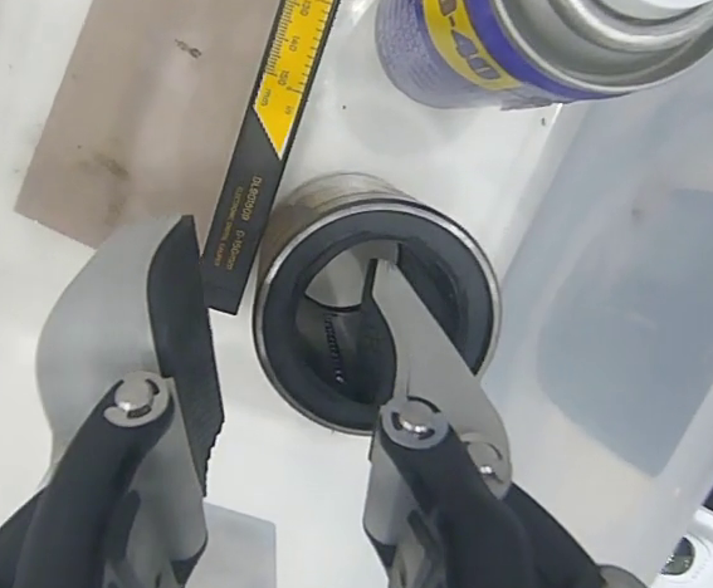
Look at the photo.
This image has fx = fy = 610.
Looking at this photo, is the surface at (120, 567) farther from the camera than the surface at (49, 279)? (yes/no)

no

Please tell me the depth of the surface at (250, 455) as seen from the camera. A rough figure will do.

Somewhere near 0.21m.

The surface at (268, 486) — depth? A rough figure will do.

Around 0.21m.

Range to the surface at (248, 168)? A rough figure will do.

Estimated at 0.17m.

